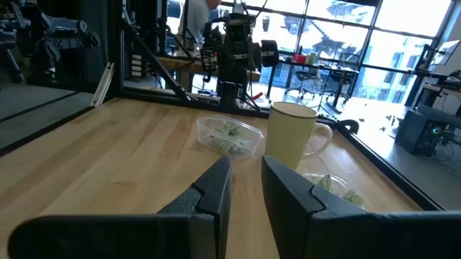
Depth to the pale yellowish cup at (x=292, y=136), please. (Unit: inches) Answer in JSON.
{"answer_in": 18}

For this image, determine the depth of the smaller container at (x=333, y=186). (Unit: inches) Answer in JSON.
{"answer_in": 13}

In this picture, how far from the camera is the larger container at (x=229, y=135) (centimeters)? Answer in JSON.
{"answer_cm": 53}

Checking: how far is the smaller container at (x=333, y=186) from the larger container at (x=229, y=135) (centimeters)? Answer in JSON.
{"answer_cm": 25}

